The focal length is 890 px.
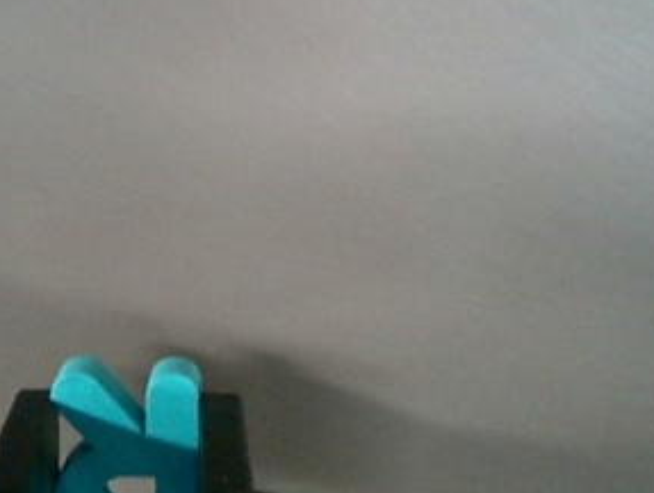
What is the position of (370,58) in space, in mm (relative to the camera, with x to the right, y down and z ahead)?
(8, -35, 164)

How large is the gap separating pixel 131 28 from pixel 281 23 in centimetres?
2.9

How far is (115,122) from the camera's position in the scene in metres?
0.168

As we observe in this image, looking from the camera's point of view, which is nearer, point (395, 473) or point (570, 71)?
point (570, 71)

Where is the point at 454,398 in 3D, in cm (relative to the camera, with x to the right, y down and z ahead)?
(2.4, 2.9, 18.4)

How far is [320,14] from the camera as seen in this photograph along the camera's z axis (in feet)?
0.531

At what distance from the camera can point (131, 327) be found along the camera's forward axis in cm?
18.0

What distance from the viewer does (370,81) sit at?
16.6 cm

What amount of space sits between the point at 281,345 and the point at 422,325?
0.028 m

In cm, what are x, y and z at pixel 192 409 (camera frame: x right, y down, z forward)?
(-2.4, 2.8, 15.6)

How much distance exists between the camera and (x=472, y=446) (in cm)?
18.7

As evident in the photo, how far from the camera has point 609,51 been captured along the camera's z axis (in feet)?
0.539

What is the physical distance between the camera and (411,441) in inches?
7.35

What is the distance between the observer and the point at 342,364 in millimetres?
182

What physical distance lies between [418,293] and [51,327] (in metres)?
0.075

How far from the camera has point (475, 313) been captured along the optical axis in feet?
0.586

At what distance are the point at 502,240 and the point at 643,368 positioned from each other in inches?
1.42

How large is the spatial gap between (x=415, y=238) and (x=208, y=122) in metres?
0.045

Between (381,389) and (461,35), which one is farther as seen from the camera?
(381,389)

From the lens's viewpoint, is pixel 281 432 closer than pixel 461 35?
No

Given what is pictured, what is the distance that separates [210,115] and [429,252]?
4.9 cm
